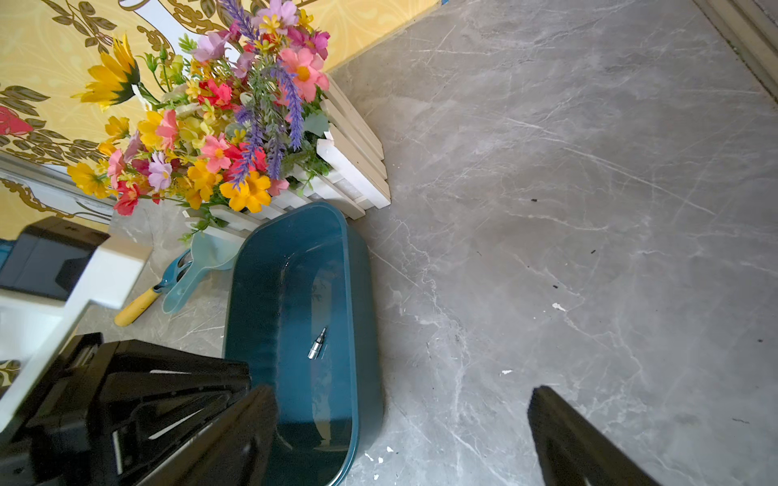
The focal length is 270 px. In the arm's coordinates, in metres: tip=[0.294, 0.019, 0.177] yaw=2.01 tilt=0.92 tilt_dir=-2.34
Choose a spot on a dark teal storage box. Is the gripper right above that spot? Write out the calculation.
Dark teal storage box: pixel (301, 279)
Where the gripper would land: (481, 377)
Offset right in the picture ≈ -0.220 m
Offset up in the picture ≈ 0.102 m
Picture right, in the arm's axes = (cos(yaw), sin(yaw)) = (cos(2.01), sin(2.01)) = (-0.425, 0.905)
Picture up, in the arm's axes = (-sin(yaw), cos(yaw)) = (-0.905, -0.425)
Move = offset right × picture right + offset up × picture up = -0.220 × (-0.425, 0.905) + 0.102 × (-0.905, -0.425) = (0.001, -0.242) m
New position = tip + move = (0.294, 0.019) + (0.001, -0.242) = (0.295, -0.223) m
Length of the move = √(0.001² + (-0.242)²) = 0.242 m
Lined up (within 0.02 m)? 0.242 ≥ 0.02, so no
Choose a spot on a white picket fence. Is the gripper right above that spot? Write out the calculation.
White picket fence: pixel (355, 188)
Where the gripper would land: (481, 377)
Offset right in the picture ≈ -0.114 m
Offset up in the picture ≈ 0.181 m
Picture right, in the arm's axes = (cos(yaw), sin(yaw)) = (cos(2.01), sin(2.01)) = (-0.425, 0.905)
Picture up, in the arm's axes = (-sin(yaw), cos(yaw)) = (-0.905, -0.425)
Move = offset right × picture right + offset up × picture up = -0.114 × (-0.425, 0.905) + 0.181 × (-0.905, -0.425) = (-0.115, -0.180) m
New position = tip + move = (0.294, 0.019) + (-0.115, -0.180) = (0.179, -0.161) m
Length of the move = √((-0.115)² + (-0.180)²) = 0.214 m
Lined up (within 0.02 m)? 0.214 ≥ 0.02, so no
